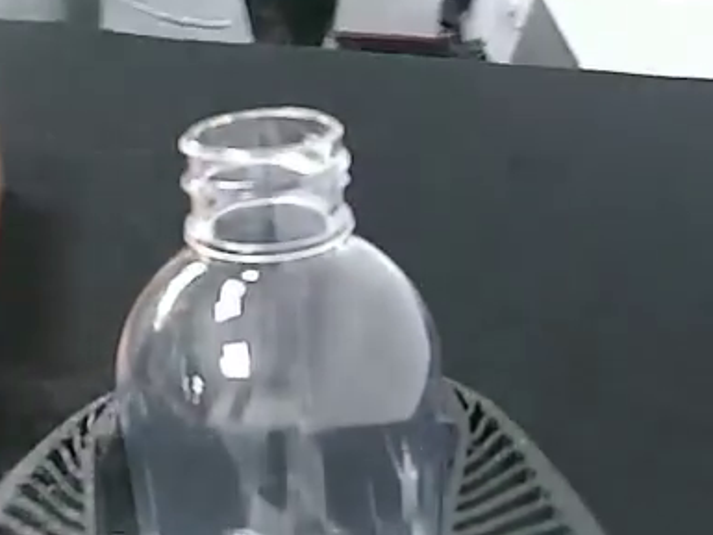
**Which is closer: the point at [663, 373], the point at [278, 23]?**
the point at [663, 373]

**Give the depth of the point at [554, 4] relative to the camera.**
1.024m

**How far from the camera would you say the point at [143, 82] is?**
0.409m

**Checking: how far is the point at [125, 211] from my camera right now?**
0.341m

**Out of the point at [108, 137] and the point at [428, 24], which is closer in?**
the point at [108, 137]

